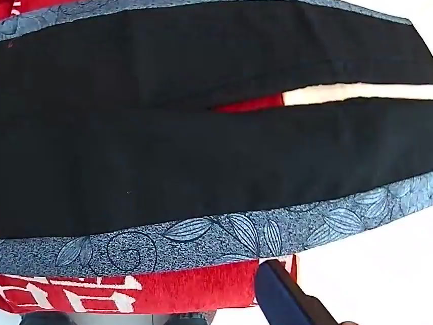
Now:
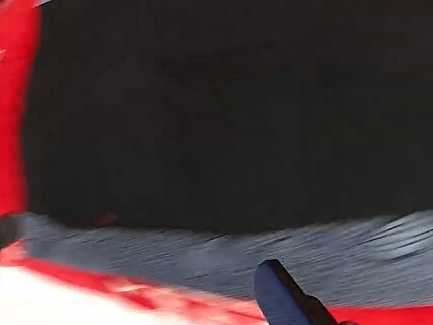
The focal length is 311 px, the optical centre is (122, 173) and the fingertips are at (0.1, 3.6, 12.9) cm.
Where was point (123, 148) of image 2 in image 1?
[12, 183]
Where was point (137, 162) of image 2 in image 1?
[23, 193]
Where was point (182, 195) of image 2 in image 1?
[56, 214]
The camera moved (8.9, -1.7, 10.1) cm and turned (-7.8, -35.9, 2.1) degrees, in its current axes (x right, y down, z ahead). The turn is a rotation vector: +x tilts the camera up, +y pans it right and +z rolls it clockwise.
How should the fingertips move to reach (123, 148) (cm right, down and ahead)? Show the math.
Match in image 1: (12, 183)
Lens distortion: too large to triangulate
Estimated depth ~ 22.1 cm
Right of the camera = (x - centre x) * depth / focal length = (123 - 122) * 22.1 / 311 = 0.1 cm
Down from the camera = (y - centre y) * depth / focal length = (148 - 173) * 22.1 / 311 = -1.8 cm
From the fingertips = (right, down, depth) - fingertips = (0.1, -1.8, 22.1) - (0.1, 3.6, 12.9) = (0.0, -5.4, 9.2) cm
Between the fingers? no
